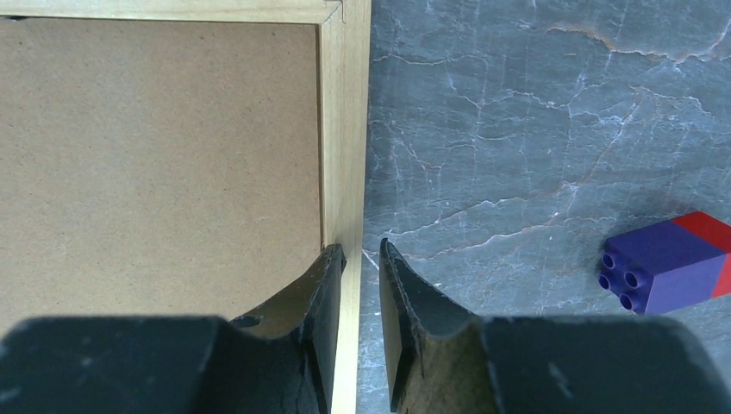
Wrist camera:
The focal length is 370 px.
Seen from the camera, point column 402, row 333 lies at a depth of 0.07 metres.
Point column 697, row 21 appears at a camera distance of 0.15 metres.
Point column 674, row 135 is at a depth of 0.18 metres.
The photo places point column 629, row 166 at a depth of 0.18 metres.
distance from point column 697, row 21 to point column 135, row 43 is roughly 0.21 metres
